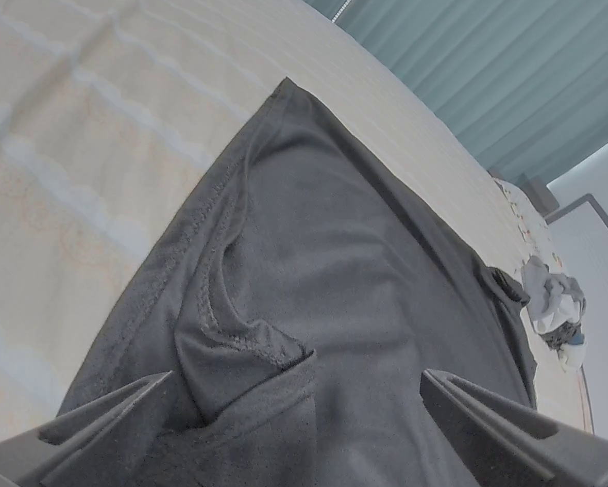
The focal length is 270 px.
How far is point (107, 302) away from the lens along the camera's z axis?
0.323 feet

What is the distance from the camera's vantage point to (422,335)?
206mm

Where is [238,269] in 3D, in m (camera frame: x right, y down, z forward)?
(-0.035, 0.014, 0.141)

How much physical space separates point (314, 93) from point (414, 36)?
1358 mm

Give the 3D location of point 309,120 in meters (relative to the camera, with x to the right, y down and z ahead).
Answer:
(0.007, -0.129, 0.267)

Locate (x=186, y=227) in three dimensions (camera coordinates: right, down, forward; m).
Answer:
(-0.064, -0.009, 0.138)

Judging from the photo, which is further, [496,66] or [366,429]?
[496,66]

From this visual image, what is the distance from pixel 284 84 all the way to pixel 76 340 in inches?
11.59

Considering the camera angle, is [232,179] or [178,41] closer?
[232,179]

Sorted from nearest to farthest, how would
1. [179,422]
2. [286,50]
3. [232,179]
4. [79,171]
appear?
[179,422] < [79,171] < [232,179] < [286,50]

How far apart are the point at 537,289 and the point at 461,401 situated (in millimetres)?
671

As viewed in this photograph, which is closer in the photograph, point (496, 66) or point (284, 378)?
point (284, 378)

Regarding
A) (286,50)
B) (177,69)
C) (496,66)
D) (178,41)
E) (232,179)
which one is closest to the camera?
(232,179)

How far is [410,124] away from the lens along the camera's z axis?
60.2 centimetres

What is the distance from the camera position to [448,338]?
0.754ft

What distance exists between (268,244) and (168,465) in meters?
0.122

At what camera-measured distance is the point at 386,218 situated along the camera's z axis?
0.260 metres

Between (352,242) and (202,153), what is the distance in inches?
5.09

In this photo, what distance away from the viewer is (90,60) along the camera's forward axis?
14.4 centimetres

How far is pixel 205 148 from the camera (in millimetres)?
174

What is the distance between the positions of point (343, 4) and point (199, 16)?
132.9cm

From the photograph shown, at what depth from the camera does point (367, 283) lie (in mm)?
195

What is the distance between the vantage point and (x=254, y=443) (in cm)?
9.9
